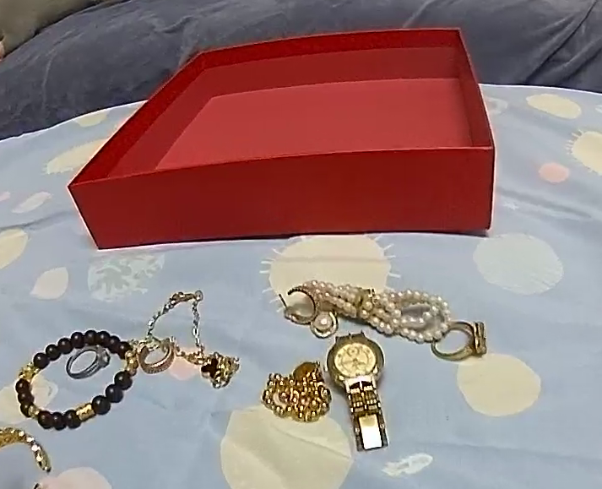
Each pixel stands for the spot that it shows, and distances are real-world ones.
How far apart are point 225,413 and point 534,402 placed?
0.12 meters

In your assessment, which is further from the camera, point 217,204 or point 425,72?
point 425,72

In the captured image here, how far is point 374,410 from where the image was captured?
187mm

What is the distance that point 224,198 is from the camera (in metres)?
0.28

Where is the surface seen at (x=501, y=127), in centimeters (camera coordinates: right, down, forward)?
(14.7, -9.3, 36.5)

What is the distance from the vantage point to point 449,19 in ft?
2.57

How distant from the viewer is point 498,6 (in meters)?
0.77

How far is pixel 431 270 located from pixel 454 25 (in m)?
0.68

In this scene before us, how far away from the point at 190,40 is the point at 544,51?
2.003 feet

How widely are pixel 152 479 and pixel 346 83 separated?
14.98 inches

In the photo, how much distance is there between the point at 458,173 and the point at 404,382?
10.6 centimetres

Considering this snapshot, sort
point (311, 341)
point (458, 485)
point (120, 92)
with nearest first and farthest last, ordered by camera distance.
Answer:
point (458, 485), point (311, 341), point (120, 92)

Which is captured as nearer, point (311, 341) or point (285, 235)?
point (311, 341)

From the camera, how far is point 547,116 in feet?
1.24

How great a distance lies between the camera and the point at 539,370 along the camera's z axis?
19.5cm

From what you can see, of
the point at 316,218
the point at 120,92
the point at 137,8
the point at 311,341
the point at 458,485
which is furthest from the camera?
the point at 137,8

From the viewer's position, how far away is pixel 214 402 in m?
0.21

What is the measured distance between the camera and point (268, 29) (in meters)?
0.86

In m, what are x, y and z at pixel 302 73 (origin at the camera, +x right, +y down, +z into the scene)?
(-0.001, -0.161, 0.468)

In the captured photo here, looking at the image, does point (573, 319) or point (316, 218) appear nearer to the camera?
point (573, 319)

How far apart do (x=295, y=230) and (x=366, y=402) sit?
122 millimetres

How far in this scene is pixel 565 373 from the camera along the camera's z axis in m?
0.19

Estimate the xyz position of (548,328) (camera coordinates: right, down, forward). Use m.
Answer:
(0.110, 0.034, 0.211)
